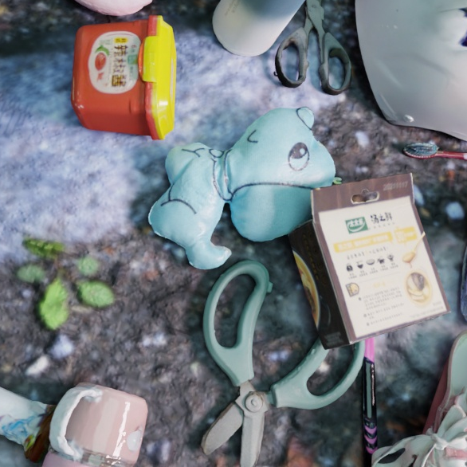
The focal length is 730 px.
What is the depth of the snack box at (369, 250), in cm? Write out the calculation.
Edge pixels: (343, 183), (385, 332)
Real span ~ 13.2 cm
Span in the image = sqrt((385 - 343)**2 + (332 - 183)**2) = 155 px
Depth = focal length * real span / span in the image = 730 * 13.2 / 155 = 62.2 cm
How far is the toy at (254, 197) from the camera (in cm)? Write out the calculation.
Edge pixels: (150, 226), (327, 149)
Real span ~ 16.4 cm
Span in the image = sqrt((327 - 150)**2 + (226 - 149)**2) = 193 px
Depth = focal length * real span / span in the image = 730 * 16.4 / 193 = 62.0 cm
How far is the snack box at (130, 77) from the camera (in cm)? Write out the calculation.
Edge pixels: (155, 14), (155, 140)
Real span ~ 10.4 cm
Span in the image = 140 - 14 = 126 px
Depth = focal length * real span / span in the image = 730 * 10.4 / 126 = 60.3 cm
